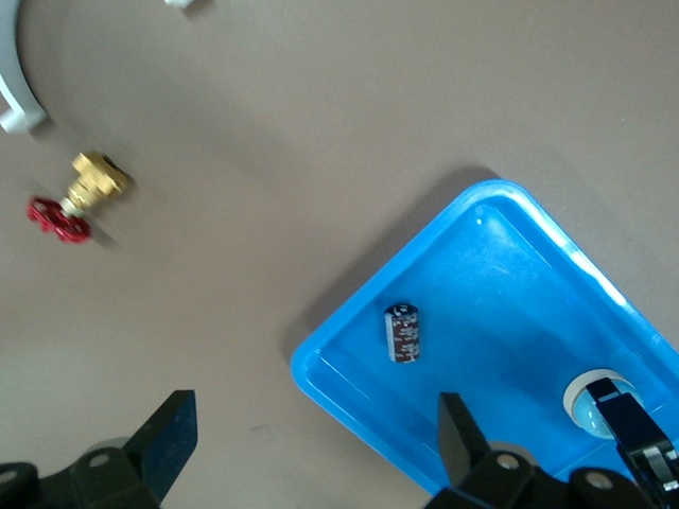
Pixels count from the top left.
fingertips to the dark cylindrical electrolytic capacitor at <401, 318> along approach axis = 7.6 in
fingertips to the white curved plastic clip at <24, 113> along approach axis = 7.0 in
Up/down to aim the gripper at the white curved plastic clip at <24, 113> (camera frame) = up
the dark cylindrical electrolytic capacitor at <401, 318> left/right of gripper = right
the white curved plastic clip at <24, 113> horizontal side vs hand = left
